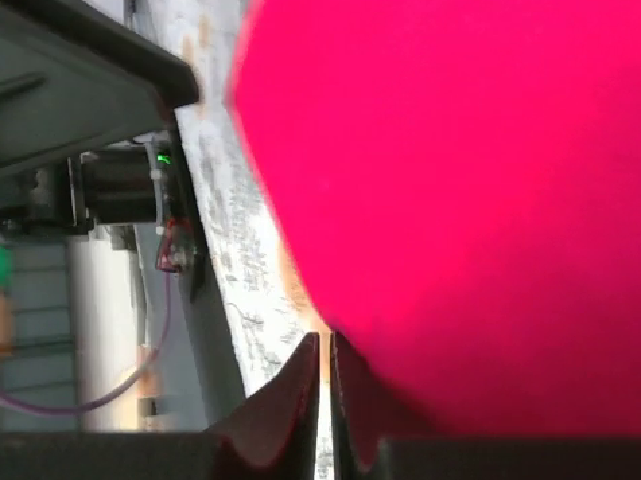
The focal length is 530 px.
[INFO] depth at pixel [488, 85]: 10.4 centimetres
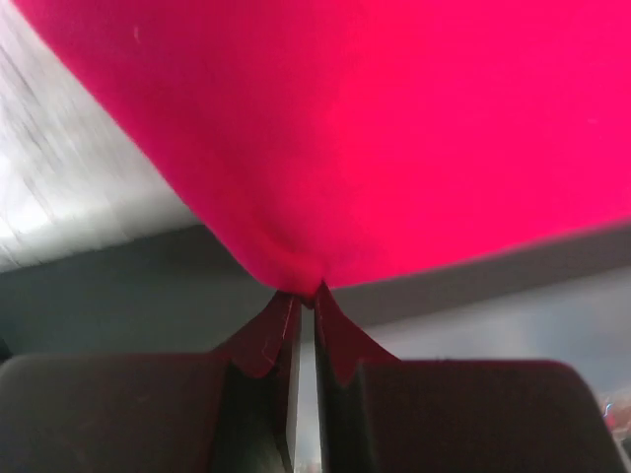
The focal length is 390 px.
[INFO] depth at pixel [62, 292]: 14.8 centimetres
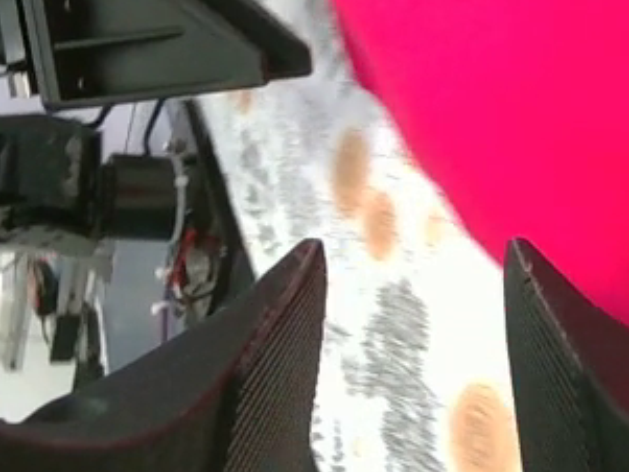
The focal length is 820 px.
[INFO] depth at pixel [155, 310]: 68.7 centimetres
